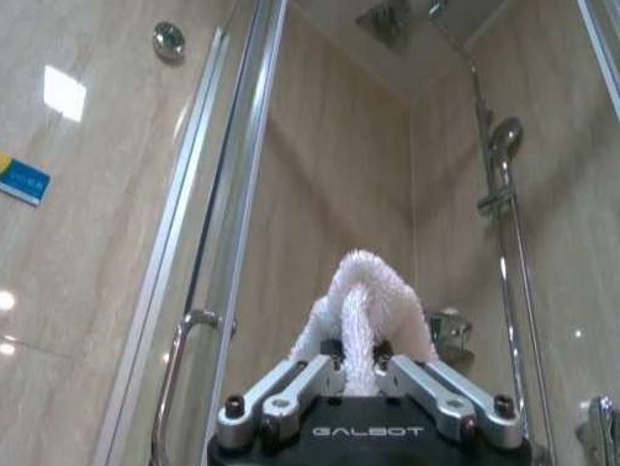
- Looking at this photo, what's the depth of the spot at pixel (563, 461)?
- Maybe 0.841 metres.
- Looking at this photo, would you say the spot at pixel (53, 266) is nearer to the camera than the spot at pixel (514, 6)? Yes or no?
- yes
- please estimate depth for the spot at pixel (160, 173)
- Approximately 1.038 metres.
